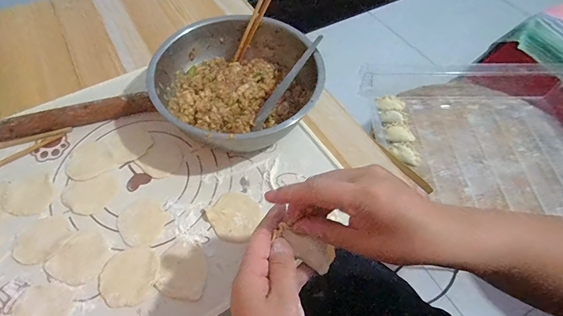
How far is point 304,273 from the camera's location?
0.988ft

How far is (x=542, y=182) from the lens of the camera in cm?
59.1

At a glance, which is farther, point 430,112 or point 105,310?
point 430,112

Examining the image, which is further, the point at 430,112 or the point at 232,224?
the point at 430,112

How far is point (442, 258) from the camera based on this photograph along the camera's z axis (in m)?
0.264

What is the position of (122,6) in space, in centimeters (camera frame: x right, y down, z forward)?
(-31.2, -29.8, 64.0)

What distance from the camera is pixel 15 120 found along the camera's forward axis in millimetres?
430

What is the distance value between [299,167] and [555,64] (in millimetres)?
591

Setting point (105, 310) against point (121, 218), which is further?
point (121, 218)

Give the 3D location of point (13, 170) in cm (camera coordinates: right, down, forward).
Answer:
(-35.9, 1.7, 42.2)

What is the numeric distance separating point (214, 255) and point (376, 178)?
22.1 centimetres

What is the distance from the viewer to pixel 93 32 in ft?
1.947

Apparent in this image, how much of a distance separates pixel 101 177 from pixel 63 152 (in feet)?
0.250

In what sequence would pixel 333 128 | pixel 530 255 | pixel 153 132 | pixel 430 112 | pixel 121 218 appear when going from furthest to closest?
pixel 430 112 > pixel 333 128 > pixel 153 132 > pixel 121 218 > pixel 530 255

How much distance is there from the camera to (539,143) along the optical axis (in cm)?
63.8

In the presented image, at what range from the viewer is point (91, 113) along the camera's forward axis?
1.500ft

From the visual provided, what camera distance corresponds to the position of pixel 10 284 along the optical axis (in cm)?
34.7

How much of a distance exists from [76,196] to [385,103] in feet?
1.740

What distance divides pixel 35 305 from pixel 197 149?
0.258 metres

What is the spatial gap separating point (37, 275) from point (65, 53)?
39.6 cm

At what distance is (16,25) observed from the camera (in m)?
0.603

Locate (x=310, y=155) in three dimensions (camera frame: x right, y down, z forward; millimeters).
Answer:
(38, -3, 472)

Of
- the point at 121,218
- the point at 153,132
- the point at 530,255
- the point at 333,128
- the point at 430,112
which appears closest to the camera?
the point at 530,255
